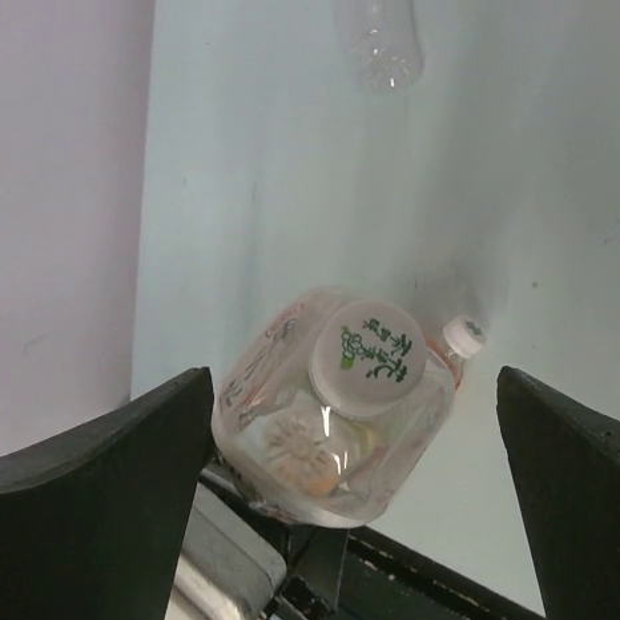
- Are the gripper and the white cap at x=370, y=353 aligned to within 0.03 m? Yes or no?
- yes
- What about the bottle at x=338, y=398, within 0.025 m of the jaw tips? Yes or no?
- yes
